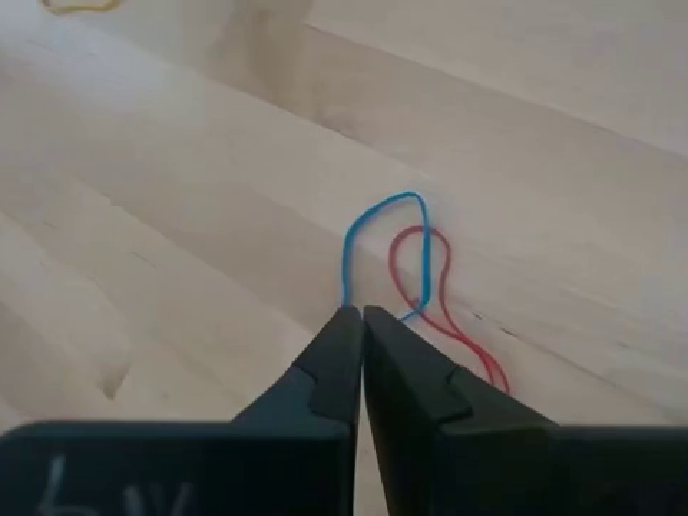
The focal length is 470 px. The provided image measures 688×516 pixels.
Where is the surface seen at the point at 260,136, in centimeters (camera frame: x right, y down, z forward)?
(-4.5, -6.5, 24.9)

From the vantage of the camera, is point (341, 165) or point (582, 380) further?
point (341, 165)

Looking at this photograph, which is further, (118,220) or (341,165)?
(118,220)

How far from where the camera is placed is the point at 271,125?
0.248 m

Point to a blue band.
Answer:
(383, 245)

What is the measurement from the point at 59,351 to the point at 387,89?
23.9cm

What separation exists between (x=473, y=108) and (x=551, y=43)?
0.140 ft

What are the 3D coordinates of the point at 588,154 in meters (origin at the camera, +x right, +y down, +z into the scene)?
(0.102, -0.044, 0.200)

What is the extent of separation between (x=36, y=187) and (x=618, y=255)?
0.331 m

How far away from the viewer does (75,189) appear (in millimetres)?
283

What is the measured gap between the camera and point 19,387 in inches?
10.70

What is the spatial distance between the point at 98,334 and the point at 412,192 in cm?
19.3

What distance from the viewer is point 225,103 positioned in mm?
259

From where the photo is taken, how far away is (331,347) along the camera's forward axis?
0.082m

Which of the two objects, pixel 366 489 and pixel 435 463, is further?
pixel 366 489

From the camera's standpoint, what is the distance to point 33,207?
0.292m

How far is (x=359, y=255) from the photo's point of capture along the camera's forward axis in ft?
0.730

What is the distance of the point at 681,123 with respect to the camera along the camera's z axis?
19.2cm
